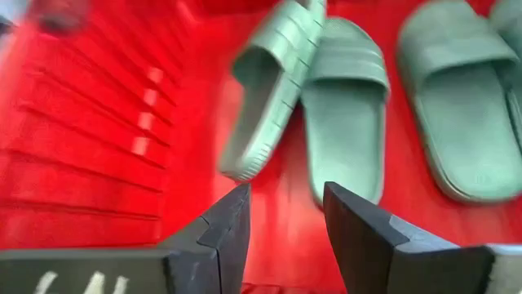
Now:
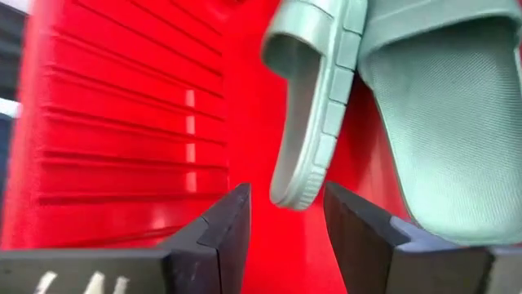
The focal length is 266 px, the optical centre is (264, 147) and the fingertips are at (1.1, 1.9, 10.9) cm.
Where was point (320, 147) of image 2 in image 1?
[269, 133]
